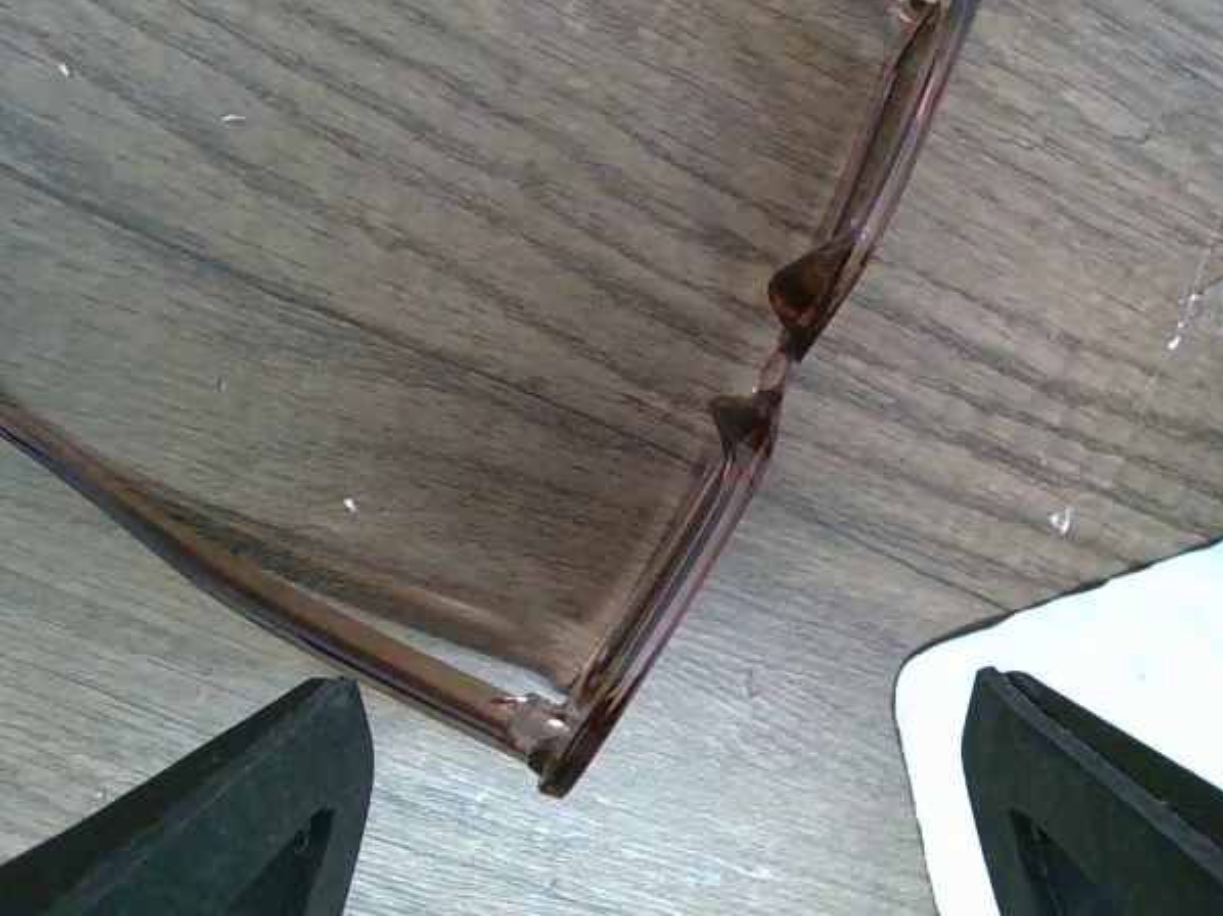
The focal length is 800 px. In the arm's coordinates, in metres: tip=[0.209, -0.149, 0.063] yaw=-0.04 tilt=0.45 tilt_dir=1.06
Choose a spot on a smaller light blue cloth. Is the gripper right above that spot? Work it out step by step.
Smaller light blue cloth: pixel (1183, 651)
Where the gripper would land: (629, 657)
Offset right in the picture ≈ 0.133 m
Offset up in the picture ≈ -0.019 m
Picture right, in the arm's axes = (cos(yaw), sin(yaw)) = (cos(-0.04), sin(-0.04)) = (0.999, -0.040)
Picture up, in the arm's axes = (-sin(yaw), cos(yaw)) = (0.040, 0.999)
Move = offset right × picture right + offset up × picture up = 0.133 × (0.999, -0.040) + (-0.019) × (0.040, 0.999) = (0.132, -0.024) m
Target = tip + move = (0.209, -0.149) + (0.132, -0.024) = (0.341, -0.173) m
Length of the move = √(0.132² + (-0.024)²) = 0.134 m
Lined up (within 0.02 m)? 0.134 ≥ 0.02, so no
